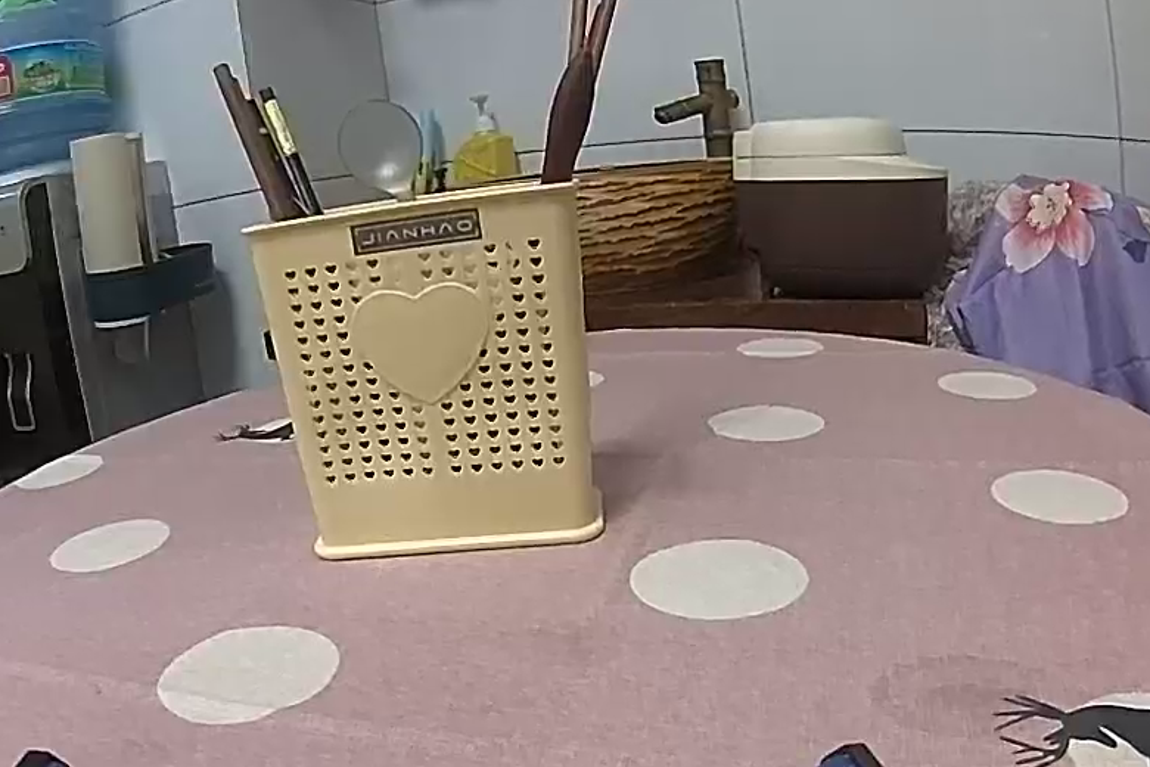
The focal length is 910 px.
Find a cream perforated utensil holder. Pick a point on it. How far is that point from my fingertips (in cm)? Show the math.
Where the fingertips would meet: pixel (451, 748), depth ~ 12.9 cm
Cream perforated utensil holder: pixel (429, 347), depth ~ 37.5 cm
Forward = object depth - fingertip depth = 37.5 - 12.9 = 24.6 cm
Right of the fingertips ~ -0.7 cm
Down from the fingertips ~ -9.9 cm
Straight-line distance = sqrt(forward**2 + right**2 + down**2) = sqrt(24.6**2 + (-0.7)**2 + (-9.9)**2) = 26.5 cm
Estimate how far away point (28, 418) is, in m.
1.09
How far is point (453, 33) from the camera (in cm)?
135.2
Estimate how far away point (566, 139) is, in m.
0.34
